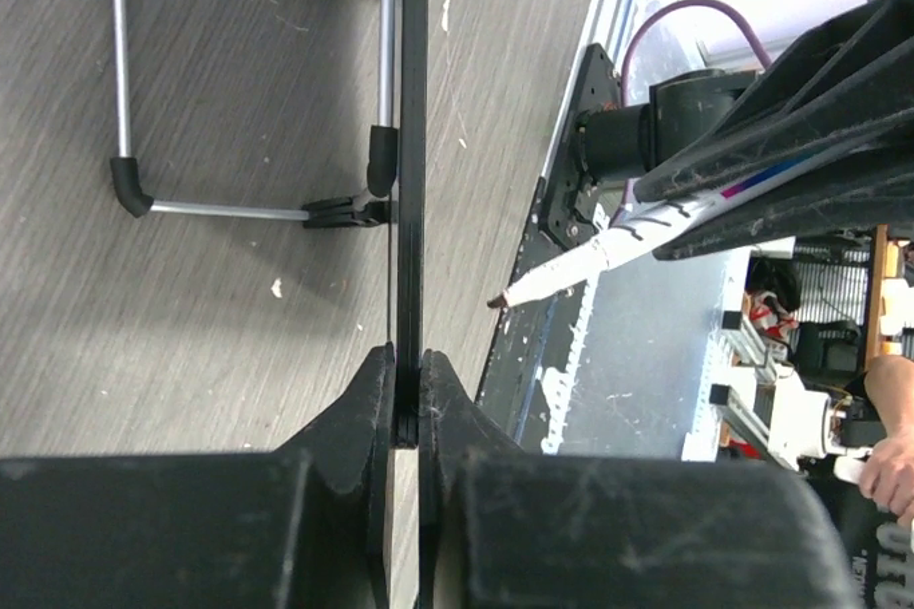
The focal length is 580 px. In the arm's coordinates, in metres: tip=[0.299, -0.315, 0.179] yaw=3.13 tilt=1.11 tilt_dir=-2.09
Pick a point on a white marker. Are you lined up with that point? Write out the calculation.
White marker: at (652, 226)
Spot straight below the gripper: (158, 336)
Gap right in the image ≈ 0.051 m
Gap up in the image ≈ 0.036 m
Image right, in the arm's axes = (cos(yaw), sin(yaw)) = (cos(3.13), sin(3.13)) = (-1.000, 0.012)
Image up, in the arm's axes = (-sin(yaw), cos(yaw)) = (-0.012, -1.000)
Move = gap right * image right + gap up * image up = 0.051 * (-1.000, 0.012) + 0.036 * (-0.012, -1.000) = (-0.051, -0.035) m
Goal = tip + move = (0.299, -0.315) + (-0.051, -0.035) = (0.248, -0.350) m
Distance to move = sqrt((-0.051)^2 + (-0.035)^2) = 0.062 m
Lined up (within 0.02 m)? 0.062 >= 0.02, so no
